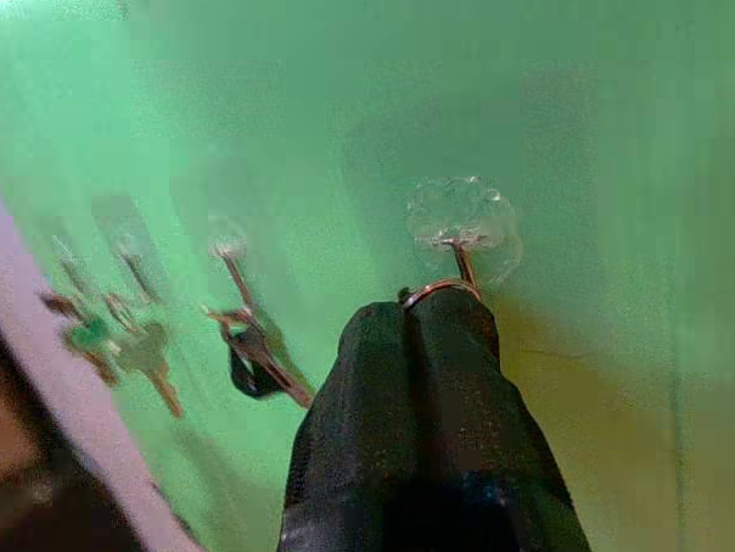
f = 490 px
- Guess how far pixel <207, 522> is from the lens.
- Approx. 15.4 inches
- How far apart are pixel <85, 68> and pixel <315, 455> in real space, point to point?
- Approx. 6.5 inches
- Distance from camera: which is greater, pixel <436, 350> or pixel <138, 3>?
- Pixel <138, 3>
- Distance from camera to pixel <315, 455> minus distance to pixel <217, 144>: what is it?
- Approx. -2.9 inches
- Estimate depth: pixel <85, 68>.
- Approx. 6.6 inches
